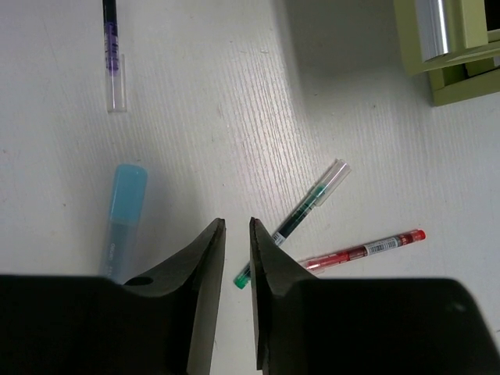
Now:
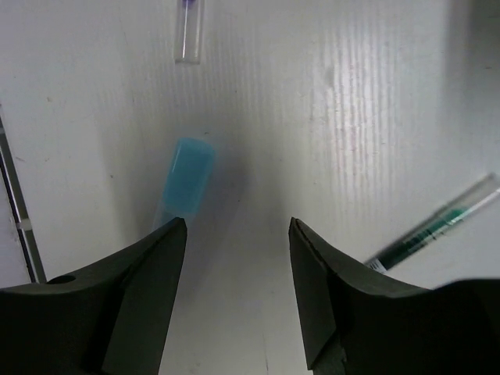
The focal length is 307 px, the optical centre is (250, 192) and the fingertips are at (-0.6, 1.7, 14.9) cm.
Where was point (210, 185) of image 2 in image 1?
[146, 198]
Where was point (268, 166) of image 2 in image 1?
[188, 177]
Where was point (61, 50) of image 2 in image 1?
[13, 112]
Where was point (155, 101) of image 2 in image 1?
[95, 142]
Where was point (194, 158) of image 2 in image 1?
[131, 179]
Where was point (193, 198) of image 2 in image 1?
[134, 208]
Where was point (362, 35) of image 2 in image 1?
[236, 82]
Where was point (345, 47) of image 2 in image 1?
[226, 91]
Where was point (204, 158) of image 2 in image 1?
[139, 177]
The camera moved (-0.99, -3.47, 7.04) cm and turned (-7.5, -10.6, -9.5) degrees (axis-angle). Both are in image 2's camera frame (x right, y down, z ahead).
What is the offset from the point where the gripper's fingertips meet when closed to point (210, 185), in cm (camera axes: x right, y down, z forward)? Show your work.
Match in image 1: (146, 198)
Lens distortion: small
Corrected for the turn = (146, 198) rotated by (7.5, 10.6, 9.5) degrees = (209, 146)
Shift in y = 146 - 185 = -39 px
Pixels from centre = 146 - 192 = -46 px
Depth = (focal length * move down - pixels from centre * move ahead) / shift = (307 * (-3.47) - (-46) * 7.04) / (-39) = (-1065.29 - (-323.84)) / (-39) = -741.45 / (-39) = 19.0 cm
Right of the camera = (x - centre x) * depth / focal length = (210 - 250) * 19.0 / 307 = -2.5 cm
Down from the camera = (y - centre y) * depth / focal length = (185 - 192) * 19.0 / 307 = -0.4 cm
From the fingertips = (right, down, depth) - fingertips = (-2.5, -0.4, 19.0) - (-0.6, 1.7, 14.9) = (-1.9, -2.1, 4.1) cm
Between the fingers? no
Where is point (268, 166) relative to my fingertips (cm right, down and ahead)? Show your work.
Match in image 1: (188, 177)
Lens distortion: small
Corrected for the turn = (188, 177) rotated by (7.5, 10.6, 9.5) degrees = (252, 132)
Shift in y = 132 - 166 = -34 px
Pixels from centre = 132 - 192 = -60 px
Depth = (focal length * move down - pixels from centre * move ahead) / shift = (307 * (-3.47) - (-60) * 7.04) / (-34) = (-1065.29 - (-422.4)) / (-34) = -642.89 / (-34) = 18.9 cm
Right of the camera = (x - centre x) * depth / focal length = (268 - 250) * 18.9 / 307 = 1.1 cm
Down from the camera = (y - centre y) * depth / focal length = (166 - 192) * 18.9 / 307 = -1.6 cm
From the fingertips = (right, down, depth) - fingertips = (1.1, -1.6, 18.9) - (-0.6, 1.7, 14.9) = (1.7, -3.3, 4.0) cm
Between the fingers? no
